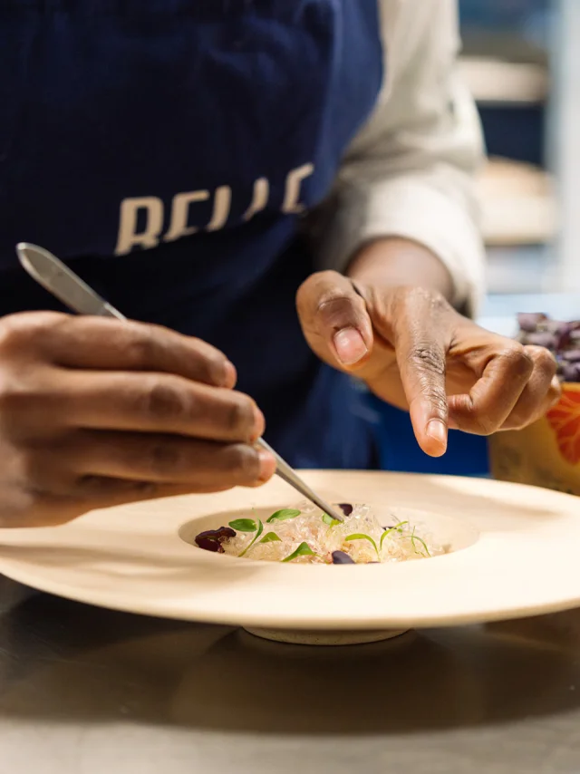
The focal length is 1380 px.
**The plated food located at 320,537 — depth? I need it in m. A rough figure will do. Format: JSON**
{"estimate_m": 0.61}

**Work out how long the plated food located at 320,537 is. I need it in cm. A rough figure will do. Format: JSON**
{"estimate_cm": 11}

